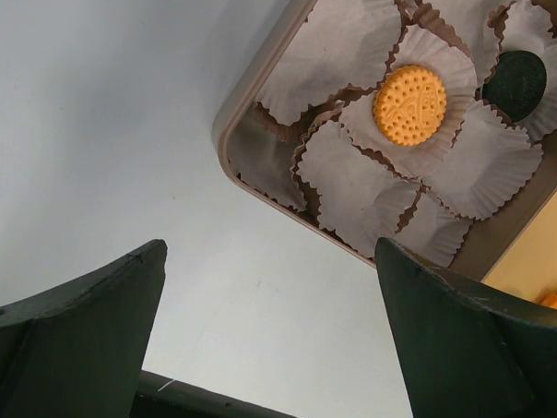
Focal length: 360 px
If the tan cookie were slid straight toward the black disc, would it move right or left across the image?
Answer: right
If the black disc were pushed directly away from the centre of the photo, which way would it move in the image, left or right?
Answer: right
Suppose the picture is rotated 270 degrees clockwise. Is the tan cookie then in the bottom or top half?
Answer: top
